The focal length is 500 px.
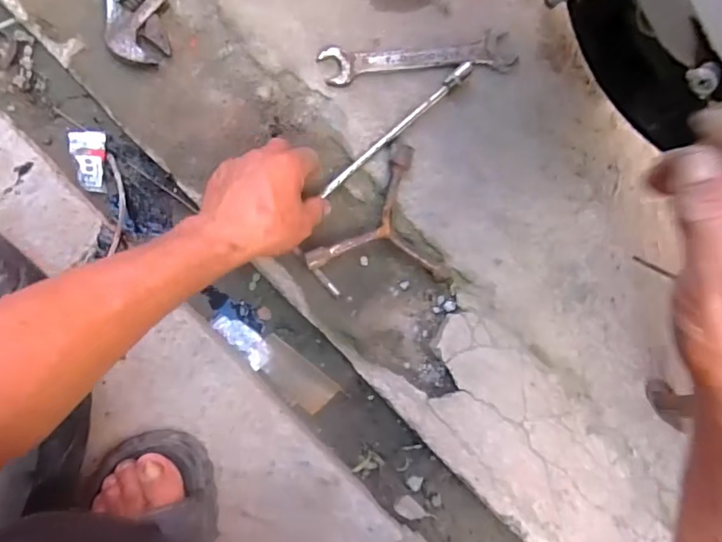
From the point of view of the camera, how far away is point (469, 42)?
542 mm

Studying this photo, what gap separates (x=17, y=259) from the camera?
422 millimetres

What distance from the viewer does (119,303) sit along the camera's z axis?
0.30 metres

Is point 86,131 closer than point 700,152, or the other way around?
point 700,152

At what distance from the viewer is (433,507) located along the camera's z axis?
0.56 meters

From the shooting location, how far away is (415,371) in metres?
0.53

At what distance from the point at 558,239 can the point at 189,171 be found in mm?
407

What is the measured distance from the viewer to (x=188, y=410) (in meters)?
0.49

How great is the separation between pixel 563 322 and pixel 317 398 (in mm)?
286

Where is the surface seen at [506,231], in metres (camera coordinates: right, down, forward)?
(0.162, -0.044, 0.552)

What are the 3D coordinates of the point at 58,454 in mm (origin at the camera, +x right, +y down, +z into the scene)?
(-246, 149, 404)

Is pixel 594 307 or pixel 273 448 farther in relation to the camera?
pixel 594 307

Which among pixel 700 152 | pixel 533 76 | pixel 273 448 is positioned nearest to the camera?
pixel 700 152

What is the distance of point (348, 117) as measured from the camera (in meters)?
0.52

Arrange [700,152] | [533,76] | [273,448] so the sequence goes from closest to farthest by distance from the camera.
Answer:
[700,152] < [273,448] < [533,76]

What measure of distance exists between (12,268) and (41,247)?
7.3 cm

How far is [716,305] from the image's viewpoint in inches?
8.49

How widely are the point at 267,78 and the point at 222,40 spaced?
0.197 ft

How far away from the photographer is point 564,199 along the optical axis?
563mm

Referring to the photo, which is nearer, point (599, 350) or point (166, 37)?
point (166, 37)

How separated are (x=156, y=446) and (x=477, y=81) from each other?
0.49 metres

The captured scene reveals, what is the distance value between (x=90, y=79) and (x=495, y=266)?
0.46m

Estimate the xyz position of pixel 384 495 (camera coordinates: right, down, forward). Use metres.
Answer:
(0.026, 0.248, 0.548)
